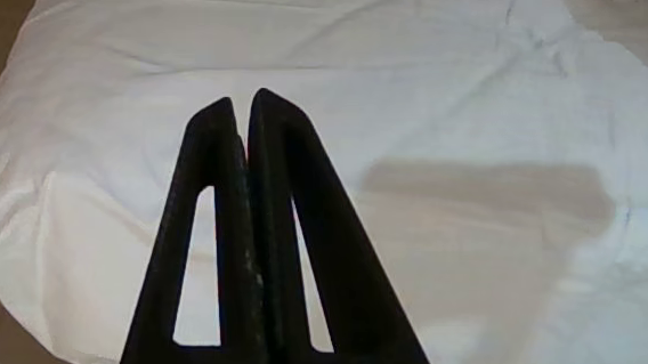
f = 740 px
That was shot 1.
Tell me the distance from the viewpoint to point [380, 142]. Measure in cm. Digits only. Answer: 44.7
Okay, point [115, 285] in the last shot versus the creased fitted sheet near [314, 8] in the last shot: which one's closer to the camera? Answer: point [115, 285] in the last shot
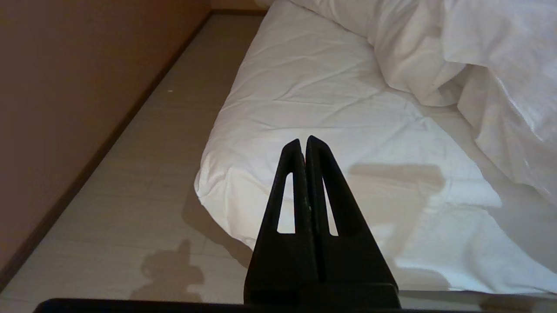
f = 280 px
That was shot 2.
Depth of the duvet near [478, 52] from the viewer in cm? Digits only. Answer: 30.8
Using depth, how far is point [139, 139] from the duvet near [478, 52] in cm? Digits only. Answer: 97.6
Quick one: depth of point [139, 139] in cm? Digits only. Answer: 97.5
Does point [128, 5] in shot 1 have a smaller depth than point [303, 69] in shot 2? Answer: Yes.
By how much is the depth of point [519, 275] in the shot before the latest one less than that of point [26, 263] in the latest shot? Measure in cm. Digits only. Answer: 26.9
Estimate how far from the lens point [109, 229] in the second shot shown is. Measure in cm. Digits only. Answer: 77.9
